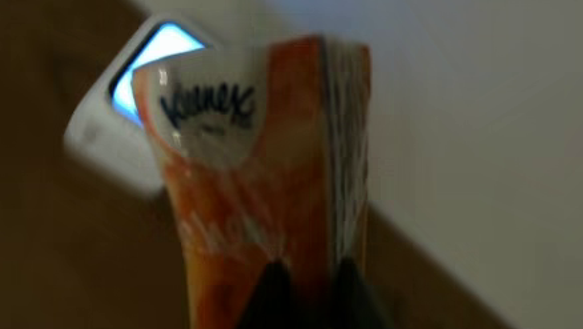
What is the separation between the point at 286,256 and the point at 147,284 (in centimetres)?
31.3

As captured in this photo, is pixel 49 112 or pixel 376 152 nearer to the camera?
pixel 49 112

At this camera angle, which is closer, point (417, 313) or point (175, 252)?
point (175, 252)

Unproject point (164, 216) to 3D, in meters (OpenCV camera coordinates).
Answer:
(-0.114, 0.046, 0.394)

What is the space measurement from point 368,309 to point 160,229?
34.2cm

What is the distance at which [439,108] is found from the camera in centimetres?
38.1

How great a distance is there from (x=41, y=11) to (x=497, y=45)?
1.308 feet

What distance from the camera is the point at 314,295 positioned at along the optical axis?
93 mm

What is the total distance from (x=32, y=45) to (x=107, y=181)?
0.136 metres

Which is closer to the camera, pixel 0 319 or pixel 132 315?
pixel 0 319

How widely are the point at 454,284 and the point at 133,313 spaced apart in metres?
0.395

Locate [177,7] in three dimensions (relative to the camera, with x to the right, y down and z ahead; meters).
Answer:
(-0.110, -0.152, 0.411)

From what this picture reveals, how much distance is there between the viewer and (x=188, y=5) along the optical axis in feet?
1.324

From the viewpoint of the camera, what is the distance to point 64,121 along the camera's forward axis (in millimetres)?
373

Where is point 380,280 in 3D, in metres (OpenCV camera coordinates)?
(0.102, 0.132, 0.500)

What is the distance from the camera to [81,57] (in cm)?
39.5

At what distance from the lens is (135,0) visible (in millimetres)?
430

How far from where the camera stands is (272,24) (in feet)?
1.249

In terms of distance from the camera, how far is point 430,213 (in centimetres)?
47.9

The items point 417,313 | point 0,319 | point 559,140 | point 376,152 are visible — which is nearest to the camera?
point 0,319

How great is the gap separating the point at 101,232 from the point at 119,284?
45mm

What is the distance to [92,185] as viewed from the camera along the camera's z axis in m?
0.371

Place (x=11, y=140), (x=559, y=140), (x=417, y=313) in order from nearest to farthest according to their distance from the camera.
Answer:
(x=11, y=140), (x=559, y=140), (x=417, y=313)
